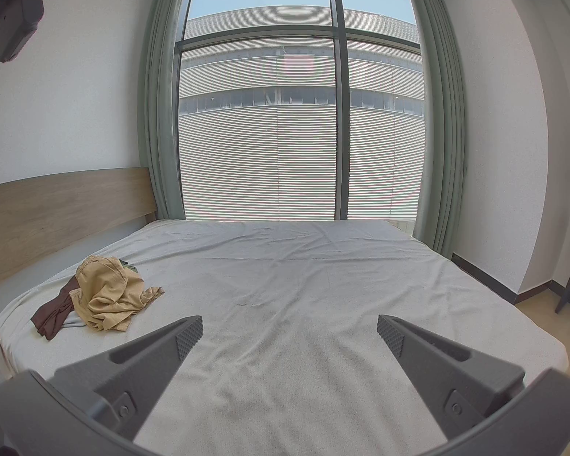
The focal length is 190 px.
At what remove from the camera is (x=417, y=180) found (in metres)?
1.376

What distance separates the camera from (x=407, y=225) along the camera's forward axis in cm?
148.1

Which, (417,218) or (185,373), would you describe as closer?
(185,373)

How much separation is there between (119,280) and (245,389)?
50.4 cm

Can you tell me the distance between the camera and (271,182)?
1.537 m

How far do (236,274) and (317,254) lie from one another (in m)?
0.376

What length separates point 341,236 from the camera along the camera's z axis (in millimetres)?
1081

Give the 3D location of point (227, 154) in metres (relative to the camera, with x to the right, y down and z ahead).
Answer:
(-0.480, -0.607, 1.478)

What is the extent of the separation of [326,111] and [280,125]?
39.8 centimetres

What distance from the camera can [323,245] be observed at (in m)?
0.963

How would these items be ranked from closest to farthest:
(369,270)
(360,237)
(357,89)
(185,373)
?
(185,373), (369,270), (360,237), (357,89)

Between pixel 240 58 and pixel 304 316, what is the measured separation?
75.03 inches

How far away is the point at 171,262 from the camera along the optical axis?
0.783 meters

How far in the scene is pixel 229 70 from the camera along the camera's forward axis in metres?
1.282

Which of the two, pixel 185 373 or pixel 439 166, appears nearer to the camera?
pixel 185 373

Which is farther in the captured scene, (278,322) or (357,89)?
(357,89)

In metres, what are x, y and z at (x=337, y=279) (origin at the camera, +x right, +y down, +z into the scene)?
(0.189, 0.186, 0.660)

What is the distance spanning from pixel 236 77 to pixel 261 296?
5.527ft

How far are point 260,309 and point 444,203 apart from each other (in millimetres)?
1621

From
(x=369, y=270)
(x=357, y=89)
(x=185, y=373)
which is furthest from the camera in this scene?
(x=357, y=89)

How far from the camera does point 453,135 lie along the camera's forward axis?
43.21 inches

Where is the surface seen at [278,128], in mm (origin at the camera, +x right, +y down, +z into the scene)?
(-53, -807, 1418)

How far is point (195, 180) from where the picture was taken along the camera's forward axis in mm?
1532
